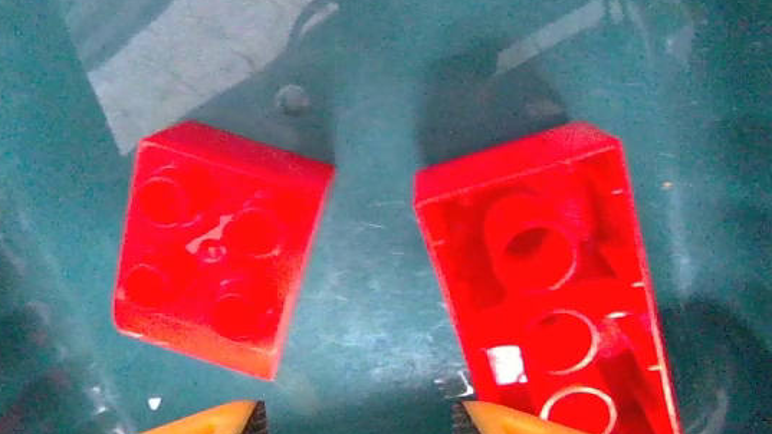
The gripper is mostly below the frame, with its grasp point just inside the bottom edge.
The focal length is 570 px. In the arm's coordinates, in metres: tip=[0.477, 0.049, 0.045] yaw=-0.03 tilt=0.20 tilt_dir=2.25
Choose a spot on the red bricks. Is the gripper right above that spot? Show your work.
Red bricks: pixel (222, 255)
Spot straight below the gripper: (378, 342)
Offset right in the picture ≈ -0.025 m
Offset up in the picture ≈ 0.026 m
Picture right, in the arm's axes = (cos(yaw), sin(yaw)) = (cos(-0.03), sin(-0.03)) = (1.000, -0.030)
Picture up, in the arm's axes = (-sin(yaw), cos(yaw)) = (0.030, 1.000)
Move = offset right · picture right + offset up · picture up = -0.025 · (1.000, -0.030) + 0.026 · (0.030, 1.000) = (-0.024, 0.027) m
Goal = tip + move = (0.477, 0.049) + (-0.024, 0.027) = (0.453, 0.076) m
Distance to move = √((-0.024)² + 0.027²) = 0.036 m
Lined up (within 0.02 m)? 0.036 ≥ 0.02, so no
